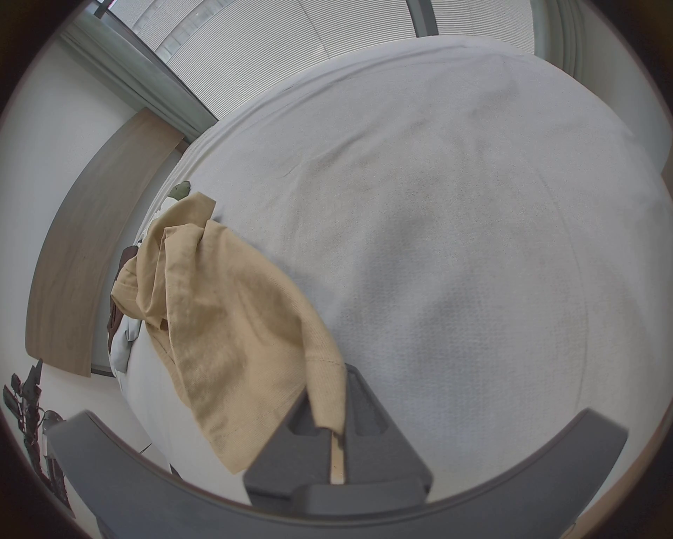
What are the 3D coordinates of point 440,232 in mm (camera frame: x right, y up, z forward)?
(69, 25, 108)

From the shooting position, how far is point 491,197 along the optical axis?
9.9 cm

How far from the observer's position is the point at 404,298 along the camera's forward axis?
0.105m

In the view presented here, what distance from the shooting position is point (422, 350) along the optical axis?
0.299ft

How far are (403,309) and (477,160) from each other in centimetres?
14.0

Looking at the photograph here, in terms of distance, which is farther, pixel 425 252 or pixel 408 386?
pixel 425 252

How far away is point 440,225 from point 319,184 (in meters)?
0.119

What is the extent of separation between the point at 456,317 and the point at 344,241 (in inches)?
3.59

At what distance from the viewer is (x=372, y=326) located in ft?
0.352

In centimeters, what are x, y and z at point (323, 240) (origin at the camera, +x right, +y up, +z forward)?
(-1.0, 2.4, 14.5)

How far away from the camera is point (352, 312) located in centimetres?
11.5

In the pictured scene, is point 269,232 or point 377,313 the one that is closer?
point 377,313

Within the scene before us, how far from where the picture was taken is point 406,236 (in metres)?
0.117

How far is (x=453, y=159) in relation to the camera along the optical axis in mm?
122

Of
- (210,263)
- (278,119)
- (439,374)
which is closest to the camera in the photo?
(439,374)

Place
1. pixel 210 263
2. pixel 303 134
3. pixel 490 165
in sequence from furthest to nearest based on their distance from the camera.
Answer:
pixel 303 134 → pixel 210 263 → pixel 490 165

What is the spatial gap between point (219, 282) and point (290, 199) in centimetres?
11.0

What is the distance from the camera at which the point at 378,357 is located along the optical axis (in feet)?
0.326

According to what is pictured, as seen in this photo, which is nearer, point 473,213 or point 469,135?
point 473,213

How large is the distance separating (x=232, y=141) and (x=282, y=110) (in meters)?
0.170

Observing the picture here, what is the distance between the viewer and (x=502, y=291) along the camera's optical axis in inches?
3.22

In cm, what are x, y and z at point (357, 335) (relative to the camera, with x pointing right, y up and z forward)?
(1.3, -4.1, 10.9)

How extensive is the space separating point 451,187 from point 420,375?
129mm
